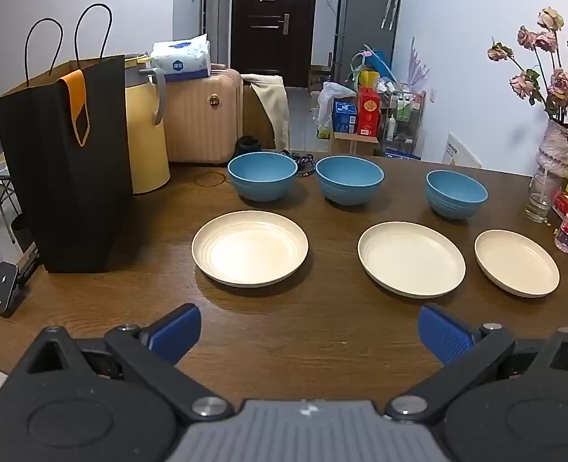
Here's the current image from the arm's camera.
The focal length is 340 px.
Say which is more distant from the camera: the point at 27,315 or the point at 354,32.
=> The point at 354,32
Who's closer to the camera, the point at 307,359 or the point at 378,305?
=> The point at 307,359
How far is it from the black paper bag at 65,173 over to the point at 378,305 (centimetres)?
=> 51.7cm
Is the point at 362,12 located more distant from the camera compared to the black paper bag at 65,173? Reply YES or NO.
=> YES
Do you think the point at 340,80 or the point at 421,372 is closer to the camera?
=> The point at 421,372
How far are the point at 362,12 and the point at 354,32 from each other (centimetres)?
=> 22.8cm
